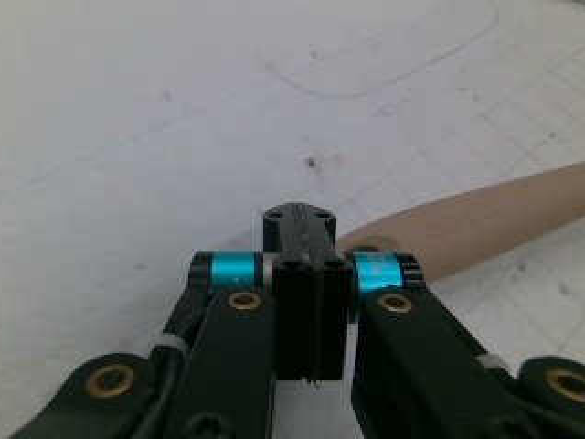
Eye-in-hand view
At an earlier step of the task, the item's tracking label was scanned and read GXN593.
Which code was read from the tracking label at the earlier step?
GXN593
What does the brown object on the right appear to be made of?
It appears to be made of matte plastic or a similar moulded material.
Which lies at a shorter distance from the camera: the handle at x=492, y=224 or pixel x=209, y=273?
pixel x=209, y=273
how far away is pixel x=174, y=300 from the camera in this shot
102 millimeters
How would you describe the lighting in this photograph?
Dim and rather flat
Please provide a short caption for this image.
Robotic gripper above a marked white surface
